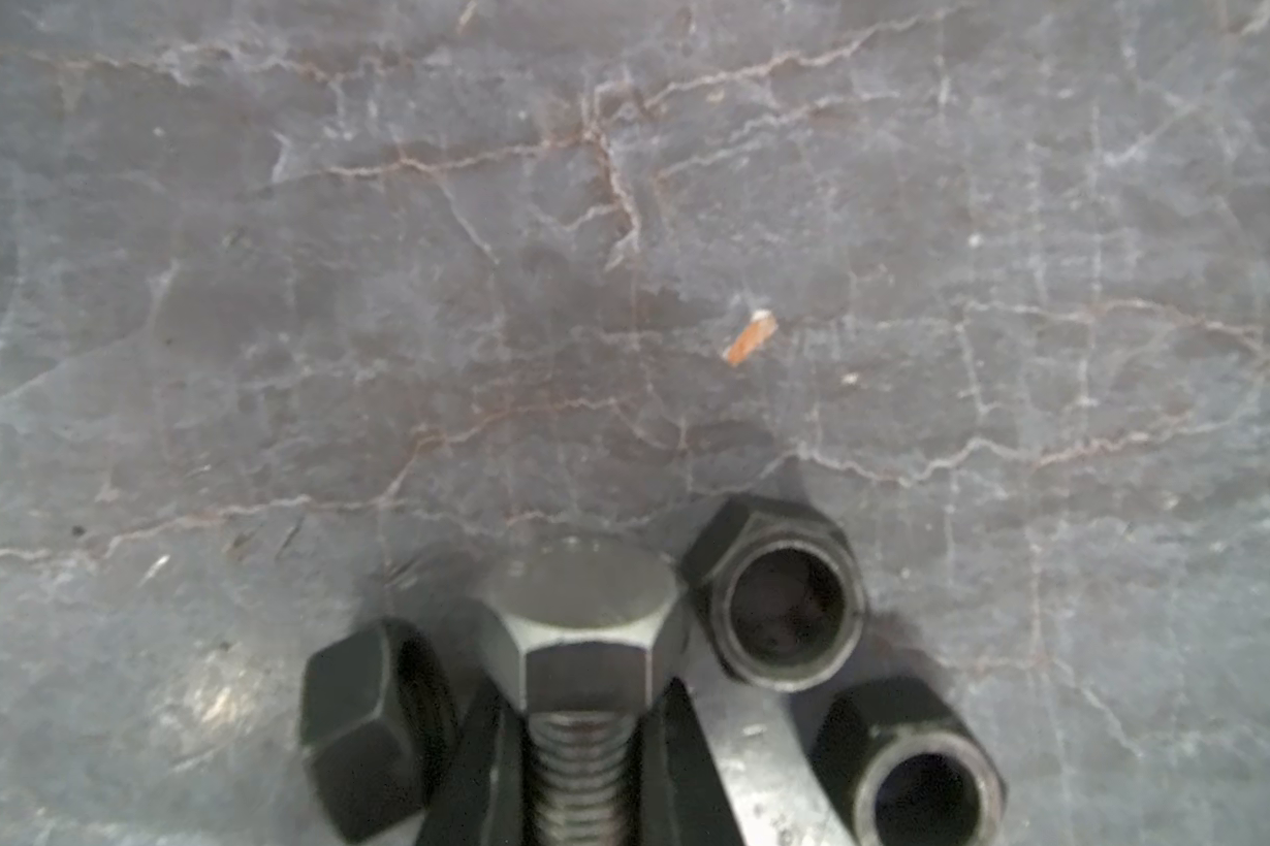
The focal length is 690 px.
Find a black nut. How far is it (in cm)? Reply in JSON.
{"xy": [906, 772], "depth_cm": 9.6}
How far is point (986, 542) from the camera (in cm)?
10.2
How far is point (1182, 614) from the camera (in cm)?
10.4
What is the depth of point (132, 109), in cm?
9.3
